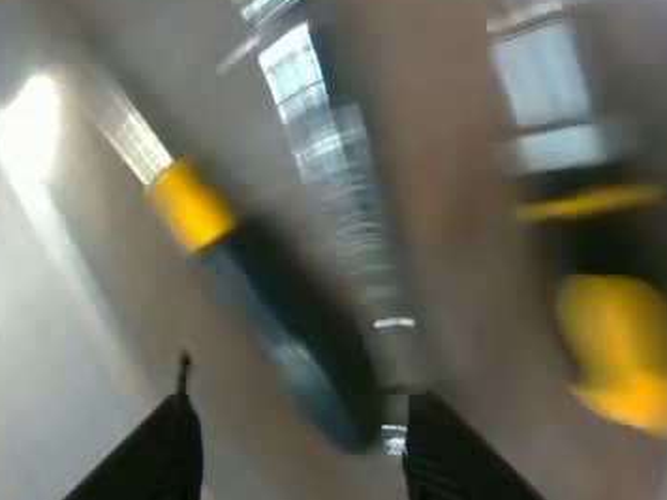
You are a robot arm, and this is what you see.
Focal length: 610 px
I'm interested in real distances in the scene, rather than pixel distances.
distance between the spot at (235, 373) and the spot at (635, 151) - 139 mm
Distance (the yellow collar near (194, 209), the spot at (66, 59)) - 59 mm
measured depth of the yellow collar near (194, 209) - 179 mm
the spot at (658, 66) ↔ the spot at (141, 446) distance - 172 mm
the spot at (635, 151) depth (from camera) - 182 mm
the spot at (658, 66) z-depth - 176 mm
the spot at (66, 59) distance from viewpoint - 174 mm
